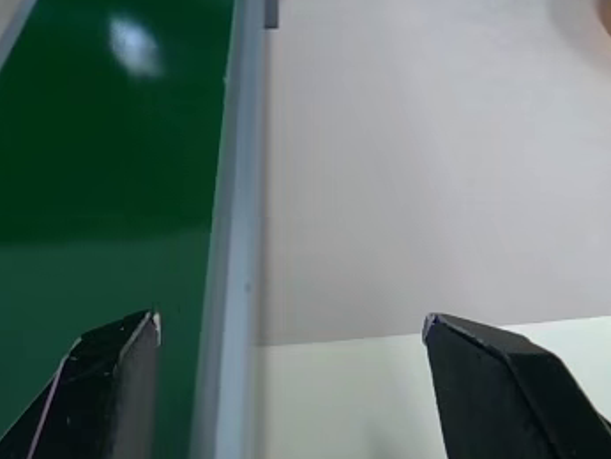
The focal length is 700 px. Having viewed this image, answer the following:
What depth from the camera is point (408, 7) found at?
1.233 ft

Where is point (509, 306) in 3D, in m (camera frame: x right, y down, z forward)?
(0.063, 0.024, 0.221)

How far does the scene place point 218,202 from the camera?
0.168 meters

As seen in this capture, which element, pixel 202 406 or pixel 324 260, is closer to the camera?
pixel 202 406

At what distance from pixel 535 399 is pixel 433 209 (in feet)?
0.606

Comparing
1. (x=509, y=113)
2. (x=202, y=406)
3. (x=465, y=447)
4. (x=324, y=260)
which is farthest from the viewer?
(x=509, y=113)

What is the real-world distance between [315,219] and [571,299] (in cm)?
8.7

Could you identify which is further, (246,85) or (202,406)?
(246,85)

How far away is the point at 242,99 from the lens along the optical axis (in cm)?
20.4

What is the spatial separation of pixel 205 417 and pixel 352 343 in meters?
0.089

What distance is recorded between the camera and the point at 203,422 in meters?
0.121

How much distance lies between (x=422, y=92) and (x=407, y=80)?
1.2 centimetres

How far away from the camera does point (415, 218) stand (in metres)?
0.252

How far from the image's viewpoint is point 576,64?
330 millimetres

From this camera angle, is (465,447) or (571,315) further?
(571,315)

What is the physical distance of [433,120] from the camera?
11.73 inches

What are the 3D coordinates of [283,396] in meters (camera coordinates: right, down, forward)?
(-0.006, 0.046, 0.188)

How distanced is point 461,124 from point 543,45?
3.11 inches

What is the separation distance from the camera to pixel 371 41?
34.9 cm

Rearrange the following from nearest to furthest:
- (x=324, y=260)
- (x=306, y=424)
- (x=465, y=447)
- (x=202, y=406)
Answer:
(x=465, y=447)
(x=202, y=406)
(x=306, y=424)
(x=324, y=260)

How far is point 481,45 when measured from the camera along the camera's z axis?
1.135ft

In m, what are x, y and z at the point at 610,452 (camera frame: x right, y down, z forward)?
(0.029, 0.022, 0.068)

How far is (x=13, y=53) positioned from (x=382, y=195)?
0.138m
